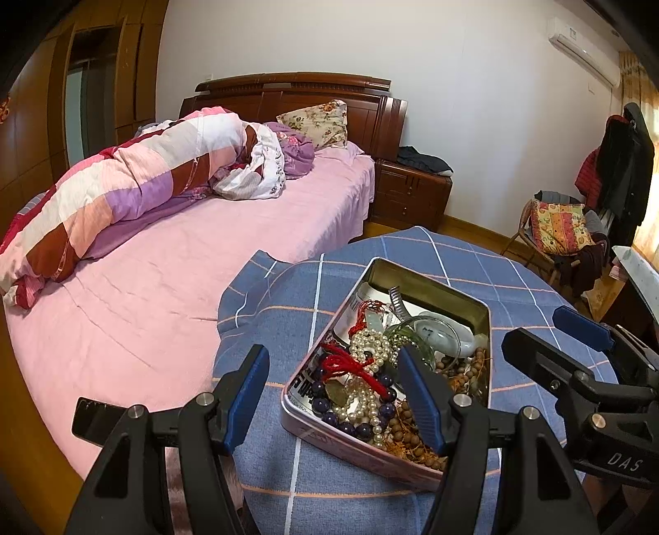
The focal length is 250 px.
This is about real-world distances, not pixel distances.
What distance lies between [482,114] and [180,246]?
2.105m

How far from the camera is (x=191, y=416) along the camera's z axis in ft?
0.206

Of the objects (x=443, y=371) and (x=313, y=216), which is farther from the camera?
(x=313, y=216)

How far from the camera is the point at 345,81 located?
4.564 ft

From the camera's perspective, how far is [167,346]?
13.98 inches

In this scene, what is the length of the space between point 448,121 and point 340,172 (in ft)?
3.636

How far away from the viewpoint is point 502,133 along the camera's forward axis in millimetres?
1380

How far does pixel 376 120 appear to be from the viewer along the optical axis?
1.462m

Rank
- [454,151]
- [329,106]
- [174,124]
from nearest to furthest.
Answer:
[174,124], [329,106], [454,151]

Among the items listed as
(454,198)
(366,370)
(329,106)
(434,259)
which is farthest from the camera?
(454,198)

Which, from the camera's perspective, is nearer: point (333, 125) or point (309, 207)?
point (309, 207)

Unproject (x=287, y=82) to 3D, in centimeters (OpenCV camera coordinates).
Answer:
(-34.6, -155.7, 148.0)

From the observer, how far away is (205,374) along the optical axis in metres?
0.334

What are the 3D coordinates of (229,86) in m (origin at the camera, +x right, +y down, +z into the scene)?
(-0.885, -1.706, 1.549)

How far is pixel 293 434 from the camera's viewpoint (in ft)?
0.537

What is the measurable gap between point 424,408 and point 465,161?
2122mm

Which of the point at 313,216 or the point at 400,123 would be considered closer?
the point at 313,216

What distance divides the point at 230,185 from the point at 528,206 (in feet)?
5.294

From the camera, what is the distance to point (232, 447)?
0.200 feet

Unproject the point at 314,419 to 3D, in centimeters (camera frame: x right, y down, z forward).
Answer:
(-1.0, 7.9, 13.3)

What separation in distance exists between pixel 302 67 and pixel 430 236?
6.536ft

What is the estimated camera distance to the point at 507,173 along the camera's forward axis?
5.101 feet

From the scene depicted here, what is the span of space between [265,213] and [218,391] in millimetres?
749
